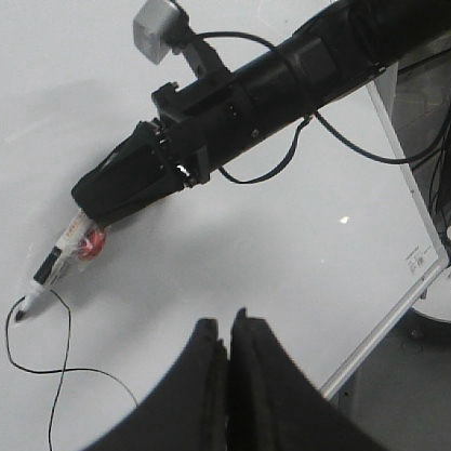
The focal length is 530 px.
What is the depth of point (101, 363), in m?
0.415
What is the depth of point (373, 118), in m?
0.760
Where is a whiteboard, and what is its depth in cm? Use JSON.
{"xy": [13, 94], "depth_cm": 41.1}
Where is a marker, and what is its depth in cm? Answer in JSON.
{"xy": [52, 269], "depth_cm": 38.8}
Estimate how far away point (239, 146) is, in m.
0.385
